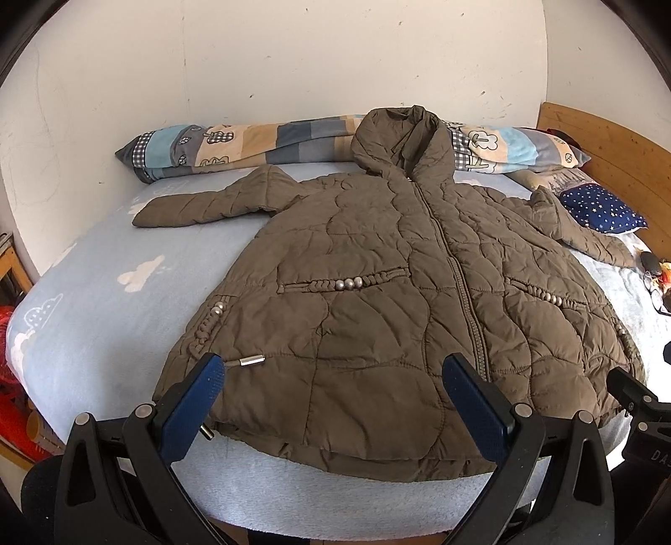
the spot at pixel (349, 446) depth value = 5.7 inches
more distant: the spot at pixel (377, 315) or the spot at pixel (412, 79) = The spot at pixel (412, 79)
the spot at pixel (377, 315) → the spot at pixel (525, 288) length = 7.4 inches
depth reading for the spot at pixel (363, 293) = 9.8 inches
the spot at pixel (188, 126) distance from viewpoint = 27.9 inches
